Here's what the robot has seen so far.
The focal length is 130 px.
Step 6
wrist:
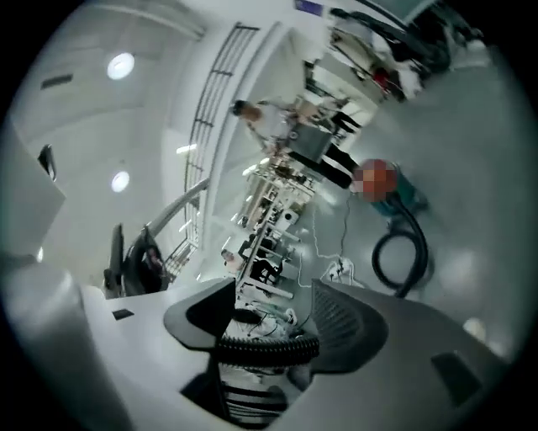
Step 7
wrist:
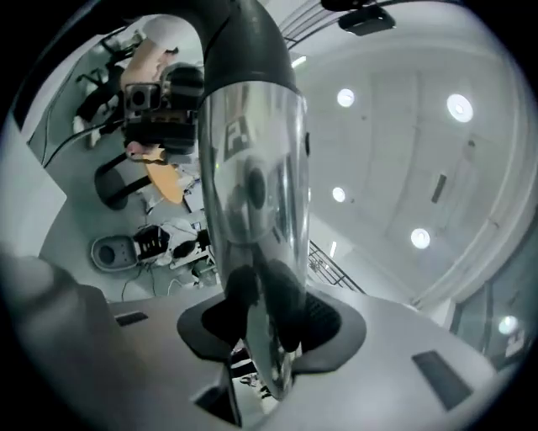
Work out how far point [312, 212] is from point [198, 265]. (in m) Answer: 5.71 meters.
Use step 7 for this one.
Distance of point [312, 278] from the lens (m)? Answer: 3.36 meters.
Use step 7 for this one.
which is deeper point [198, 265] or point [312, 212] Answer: Point [312, 212].
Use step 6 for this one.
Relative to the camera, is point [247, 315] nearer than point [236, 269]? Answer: Yes.
